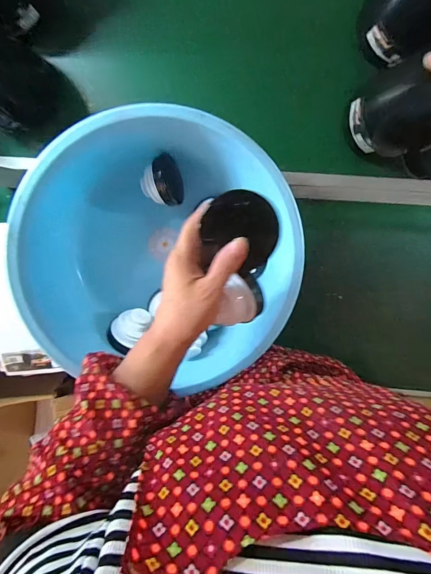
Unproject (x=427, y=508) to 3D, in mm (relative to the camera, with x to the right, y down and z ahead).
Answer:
(123, 128, 215)

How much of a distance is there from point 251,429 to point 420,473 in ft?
0.364

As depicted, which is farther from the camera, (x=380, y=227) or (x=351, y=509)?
(x=380, y=227)

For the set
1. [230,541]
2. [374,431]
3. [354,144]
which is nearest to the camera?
[230,541]

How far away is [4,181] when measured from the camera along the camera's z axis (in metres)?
0.475

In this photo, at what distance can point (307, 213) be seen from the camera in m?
0.570

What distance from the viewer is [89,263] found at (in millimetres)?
483

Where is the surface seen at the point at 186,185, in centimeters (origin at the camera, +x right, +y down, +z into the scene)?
(-4.8, -16.5, 51.0)

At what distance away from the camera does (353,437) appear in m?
0.263

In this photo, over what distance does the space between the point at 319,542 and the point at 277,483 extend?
0.036 m

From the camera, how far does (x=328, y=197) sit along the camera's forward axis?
56.4 cm

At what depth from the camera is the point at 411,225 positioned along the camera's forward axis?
0.583 m

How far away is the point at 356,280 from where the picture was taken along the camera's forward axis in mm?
599

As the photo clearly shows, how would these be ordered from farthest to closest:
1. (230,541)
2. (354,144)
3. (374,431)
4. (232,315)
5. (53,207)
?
(354,144)
(53,207)
(232,315)
(374,431)
(230,541)

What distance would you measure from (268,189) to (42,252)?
1.014 ft

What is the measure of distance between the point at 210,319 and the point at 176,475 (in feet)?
0.420

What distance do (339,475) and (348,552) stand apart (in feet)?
0.145

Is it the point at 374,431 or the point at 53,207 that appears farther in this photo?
the point at 53,207

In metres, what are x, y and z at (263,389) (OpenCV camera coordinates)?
(0.043, 0.092, 0.318)

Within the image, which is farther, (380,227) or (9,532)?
(380,227)

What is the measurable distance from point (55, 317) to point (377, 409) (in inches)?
15.20

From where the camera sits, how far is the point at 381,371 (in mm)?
608

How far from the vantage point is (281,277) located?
47.0 centimetres
